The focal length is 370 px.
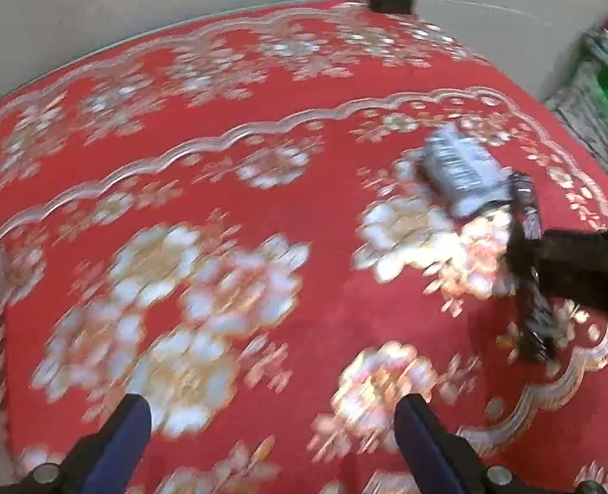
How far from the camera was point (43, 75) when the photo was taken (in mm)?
397

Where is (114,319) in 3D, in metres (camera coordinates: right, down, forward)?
(-0.108, 0.039, 0.186)

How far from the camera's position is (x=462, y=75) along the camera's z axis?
0.357 meters

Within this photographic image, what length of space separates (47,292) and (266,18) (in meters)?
0.447

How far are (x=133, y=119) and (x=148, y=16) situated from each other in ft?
0.890

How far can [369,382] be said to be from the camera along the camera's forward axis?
0.171 meters

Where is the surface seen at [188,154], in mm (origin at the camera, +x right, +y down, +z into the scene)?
(-87, -73, 265)

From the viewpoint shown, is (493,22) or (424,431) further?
(493,22)

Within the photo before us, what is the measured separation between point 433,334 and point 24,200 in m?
0.324

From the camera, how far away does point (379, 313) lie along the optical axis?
0.193 m

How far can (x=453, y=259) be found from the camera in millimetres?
215

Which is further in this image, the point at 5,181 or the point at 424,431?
the point at 5,181

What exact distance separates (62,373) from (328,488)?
15.6 centimetres

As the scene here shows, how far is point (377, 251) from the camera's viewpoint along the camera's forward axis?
216 mm

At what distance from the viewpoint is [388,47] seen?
38.7 centimetres

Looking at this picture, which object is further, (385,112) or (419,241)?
(385,112)

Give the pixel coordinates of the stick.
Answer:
(530, 272)

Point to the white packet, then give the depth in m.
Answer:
[461,170], 0.229 m

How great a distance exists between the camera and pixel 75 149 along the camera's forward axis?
27.8cm
